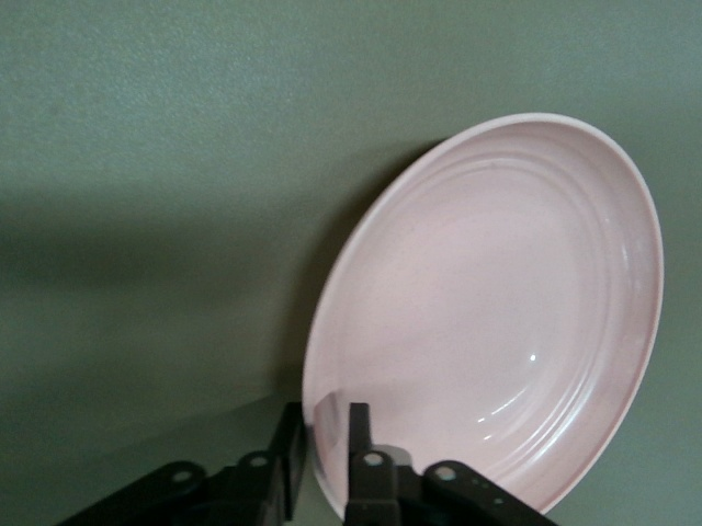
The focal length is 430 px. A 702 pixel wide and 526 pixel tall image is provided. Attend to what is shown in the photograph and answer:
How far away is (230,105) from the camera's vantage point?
134mm

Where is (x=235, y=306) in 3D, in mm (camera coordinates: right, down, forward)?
(-41, 13, 148)

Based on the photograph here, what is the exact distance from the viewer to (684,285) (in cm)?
27.0

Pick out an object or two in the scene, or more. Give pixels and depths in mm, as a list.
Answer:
- pink plate (494, 318): 188 mm

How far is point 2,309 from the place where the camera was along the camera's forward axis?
0.119 metres

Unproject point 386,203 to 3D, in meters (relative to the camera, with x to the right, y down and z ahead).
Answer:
(0.011, -0.022, 0.143)

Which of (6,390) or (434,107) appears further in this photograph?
(434,107)

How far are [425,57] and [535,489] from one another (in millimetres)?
205

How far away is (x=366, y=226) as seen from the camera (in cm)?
14.1

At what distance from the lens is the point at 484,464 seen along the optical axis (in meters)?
0.201

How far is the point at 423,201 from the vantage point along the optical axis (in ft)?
0.513

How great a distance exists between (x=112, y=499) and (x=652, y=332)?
0.782ft

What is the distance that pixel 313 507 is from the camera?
0.589ft

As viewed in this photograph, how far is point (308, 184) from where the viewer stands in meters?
0.150

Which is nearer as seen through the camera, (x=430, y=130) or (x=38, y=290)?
(x=38, y=290)

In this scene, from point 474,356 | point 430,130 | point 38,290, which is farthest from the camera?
point 474,356

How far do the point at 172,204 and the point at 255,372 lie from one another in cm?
6.6

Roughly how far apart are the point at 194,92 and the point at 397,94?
0.235ft
